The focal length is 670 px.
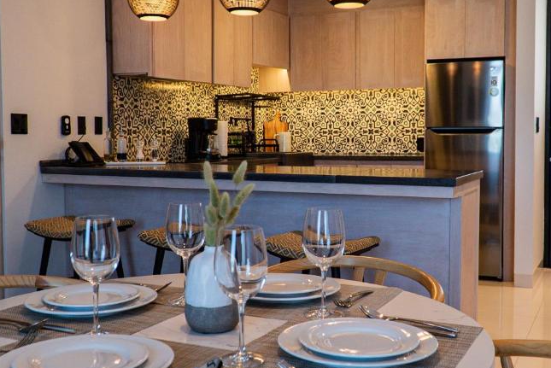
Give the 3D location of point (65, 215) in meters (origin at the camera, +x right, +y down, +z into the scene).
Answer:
(-1.25, 0.19, 4.04)

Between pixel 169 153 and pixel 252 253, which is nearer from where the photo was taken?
pixel 252 253

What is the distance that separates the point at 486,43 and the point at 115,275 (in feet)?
10.4

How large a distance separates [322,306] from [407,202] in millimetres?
1711

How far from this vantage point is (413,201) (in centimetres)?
309

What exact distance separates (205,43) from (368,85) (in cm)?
162

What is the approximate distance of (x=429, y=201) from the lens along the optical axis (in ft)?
10.0

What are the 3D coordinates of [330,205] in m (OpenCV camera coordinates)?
(0.26, 0.10, 3.25)

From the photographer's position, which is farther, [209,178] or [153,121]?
[153,121]

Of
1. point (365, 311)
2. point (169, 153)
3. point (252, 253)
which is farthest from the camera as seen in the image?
point (169, 153)

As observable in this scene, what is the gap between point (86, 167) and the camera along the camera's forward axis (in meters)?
3.81

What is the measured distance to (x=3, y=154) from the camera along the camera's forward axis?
12.1ft

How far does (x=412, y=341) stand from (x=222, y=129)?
14.9 feet

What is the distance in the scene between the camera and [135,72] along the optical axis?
4.37 m

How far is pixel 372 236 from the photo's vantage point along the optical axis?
10.5ft

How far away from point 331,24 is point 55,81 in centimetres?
280

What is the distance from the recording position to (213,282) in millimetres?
1289

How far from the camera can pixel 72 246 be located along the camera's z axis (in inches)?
48.6

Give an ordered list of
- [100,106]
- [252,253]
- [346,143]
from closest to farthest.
[252,253], [100,106], [346,143]

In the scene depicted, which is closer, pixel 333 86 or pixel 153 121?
pixel 153 121

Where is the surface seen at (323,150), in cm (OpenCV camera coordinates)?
(46, -32, 644)

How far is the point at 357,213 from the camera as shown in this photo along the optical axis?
3218 millimetres

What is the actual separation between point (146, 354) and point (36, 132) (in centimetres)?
306
